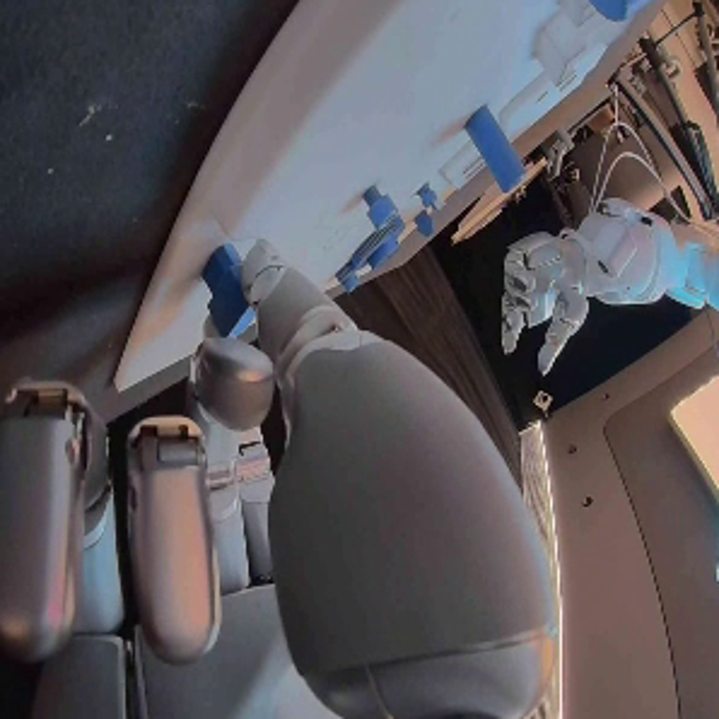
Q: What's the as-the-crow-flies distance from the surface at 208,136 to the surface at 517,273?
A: The estimated distance from the surface at 517,273 to the surface at 208,136 is 0.41m.
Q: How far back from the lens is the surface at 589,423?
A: The photo places the surface at 589,423 at a depth of 2.31m.
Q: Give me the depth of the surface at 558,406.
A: The distance from the camera to the surface at 558,406 is 2.76m.
